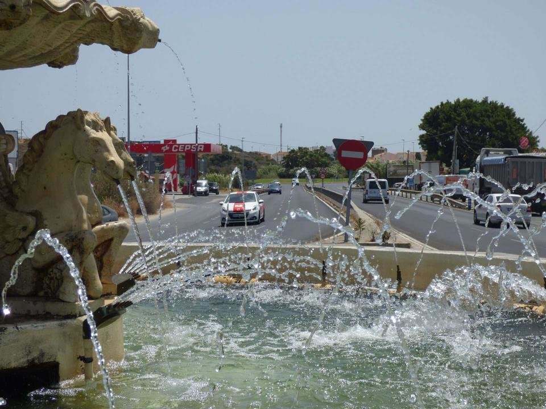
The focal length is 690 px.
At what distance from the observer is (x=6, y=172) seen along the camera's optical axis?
18.4 ft

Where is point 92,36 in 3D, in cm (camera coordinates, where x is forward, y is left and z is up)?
(534, 139, 130)

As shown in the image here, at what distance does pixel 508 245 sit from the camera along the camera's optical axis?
20797 millimetres

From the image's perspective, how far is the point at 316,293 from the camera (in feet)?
31.9

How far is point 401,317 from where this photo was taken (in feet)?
27.5

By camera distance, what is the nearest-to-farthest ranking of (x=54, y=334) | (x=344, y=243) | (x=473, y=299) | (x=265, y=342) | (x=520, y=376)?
(x=54, y=334), (x=520, y=376), (x=265, y=342), (x=473, y=299), (x=344, y=243)

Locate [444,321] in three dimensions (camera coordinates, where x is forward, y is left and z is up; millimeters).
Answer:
(8234, -2043, -1393)

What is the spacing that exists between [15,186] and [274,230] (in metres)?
20.3

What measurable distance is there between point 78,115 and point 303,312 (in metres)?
4.42

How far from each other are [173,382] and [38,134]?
2.30 m

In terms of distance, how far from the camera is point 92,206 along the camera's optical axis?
19.3 ft

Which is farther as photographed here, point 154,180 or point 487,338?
point 154,180

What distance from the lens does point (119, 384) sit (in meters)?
5.59

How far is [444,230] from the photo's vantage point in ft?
85.0

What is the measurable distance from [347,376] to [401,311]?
2.77 m

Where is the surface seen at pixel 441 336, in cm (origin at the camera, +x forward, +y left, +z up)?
(766, -187, -146)

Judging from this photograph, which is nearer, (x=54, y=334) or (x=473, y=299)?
(x=54, y=334)

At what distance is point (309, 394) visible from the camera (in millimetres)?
5500

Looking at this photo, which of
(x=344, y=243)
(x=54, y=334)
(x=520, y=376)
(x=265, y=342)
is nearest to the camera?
(x=54, y=334)

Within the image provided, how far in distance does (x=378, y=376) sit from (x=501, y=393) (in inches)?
40.6

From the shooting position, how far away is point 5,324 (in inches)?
200

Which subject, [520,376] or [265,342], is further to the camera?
[265,342]

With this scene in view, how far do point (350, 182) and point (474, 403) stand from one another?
19.0 feet
